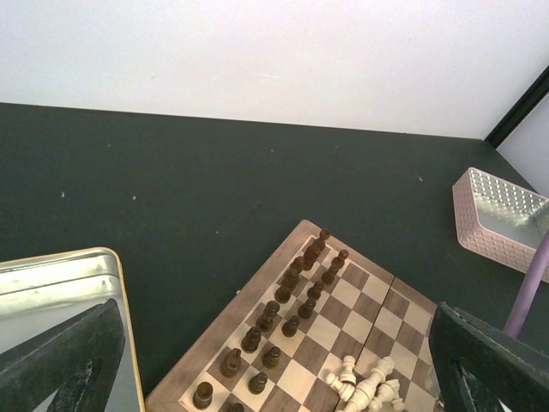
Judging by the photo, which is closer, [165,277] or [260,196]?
[165,277]

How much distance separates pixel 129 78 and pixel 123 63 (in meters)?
0.026

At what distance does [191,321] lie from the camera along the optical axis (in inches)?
14.27

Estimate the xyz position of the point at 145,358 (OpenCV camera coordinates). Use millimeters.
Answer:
(-128, 148, 327)

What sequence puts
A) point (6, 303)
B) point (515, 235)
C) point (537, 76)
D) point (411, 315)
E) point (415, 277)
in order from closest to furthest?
point (6, 303) < point (411, 315) < point (415, 277) < point (515, 235) < point (537, 76)

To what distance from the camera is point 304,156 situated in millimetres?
609

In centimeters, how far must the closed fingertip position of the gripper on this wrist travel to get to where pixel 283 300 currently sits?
28.7

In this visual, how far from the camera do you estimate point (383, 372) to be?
1.102 ft

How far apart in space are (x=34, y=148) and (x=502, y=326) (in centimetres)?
70.1

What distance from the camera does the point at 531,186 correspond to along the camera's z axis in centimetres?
78.3

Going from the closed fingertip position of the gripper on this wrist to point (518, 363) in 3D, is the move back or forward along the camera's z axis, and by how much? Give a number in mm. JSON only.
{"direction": "back", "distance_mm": 34}

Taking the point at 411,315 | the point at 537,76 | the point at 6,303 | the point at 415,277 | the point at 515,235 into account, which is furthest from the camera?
the point at 537,76

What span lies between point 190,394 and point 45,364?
0.268 metres

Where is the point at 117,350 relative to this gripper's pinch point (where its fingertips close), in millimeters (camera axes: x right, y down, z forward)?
(-45, 7, -2)

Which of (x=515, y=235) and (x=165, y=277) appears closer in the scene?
(x=165, y=277)

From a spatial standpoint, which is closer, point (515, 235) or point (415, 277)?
point (415, 277)

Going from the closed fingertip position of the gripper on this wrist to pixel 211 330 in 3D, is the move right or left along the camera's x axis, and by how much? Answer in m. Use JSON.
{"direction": "left", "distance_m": 0.066}

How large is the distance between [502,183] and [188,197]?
0.579 m

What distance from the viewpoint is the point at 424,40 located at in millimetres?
629

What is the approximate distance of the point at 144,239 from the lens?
41.4 cm

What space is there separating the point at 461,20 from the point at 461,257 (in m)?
0.437

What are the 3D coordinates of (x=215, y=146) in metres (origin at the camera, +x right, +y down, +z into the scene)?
(-0.102, -0.104, 0.569)

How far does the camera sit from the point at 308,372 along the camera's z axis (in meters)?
0.332

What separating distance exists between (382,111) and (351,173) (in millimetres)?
222

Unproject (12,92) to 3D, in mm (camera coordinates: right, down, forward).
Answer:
(-422, -185, 532)

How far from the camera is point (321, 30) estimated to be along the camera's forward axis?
1.866ft

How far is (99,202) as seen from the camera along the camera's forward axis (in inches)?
17.13
